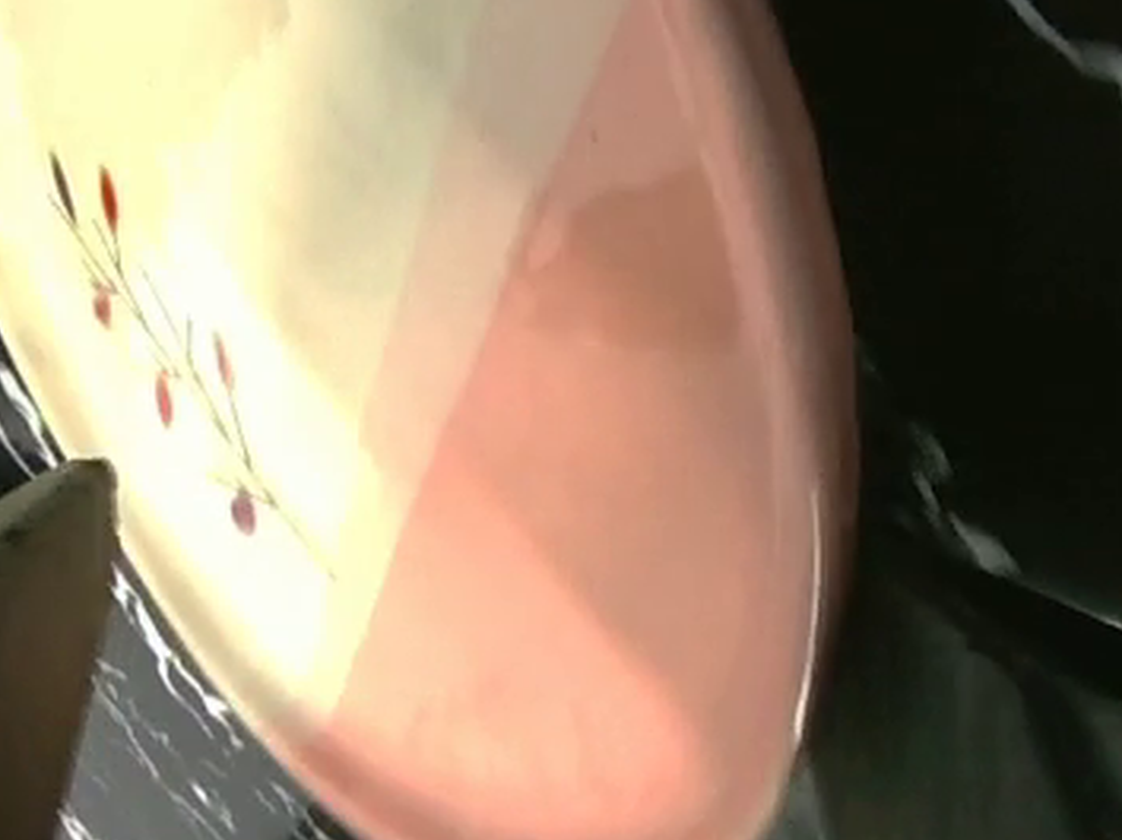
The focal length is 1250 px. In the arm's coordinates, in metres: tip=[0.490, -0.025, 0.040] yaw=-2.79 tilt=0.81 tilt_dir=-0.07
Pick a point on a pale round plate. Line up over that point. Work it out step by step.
Pale round plate: pixel (347, 68)
Spot straight below the gripper: (509, 443)
Error right in the picture ~ -0.028 m
Error up in the picture ~ 0.042 m
Picture right, in the arm's axes = (cos(yaw), sin(yaw)) = (cos(-2.79), sin(-2.79)) = (-0.939, -0.344)
Picture up, in the arm's axes = (-sin(yaw), cos(yaw)) = (0.344, -0.939)
Move = error right * picture right + error up * picture up = -0.028 * (-0.939, -0.344) + 0.042 * (0.344, -0.939) = (0.041, -0.030) m
Target = tip + move = (0.490, -0.025) + (0.041, -0.030) = (0.531, -0.055) m
Length of the move = sqrt(0.041**2 + (-0.030)**2) = 0.051 m
Lined up before moving (within 0.02 m)? 0.051 >= 0.02, so no
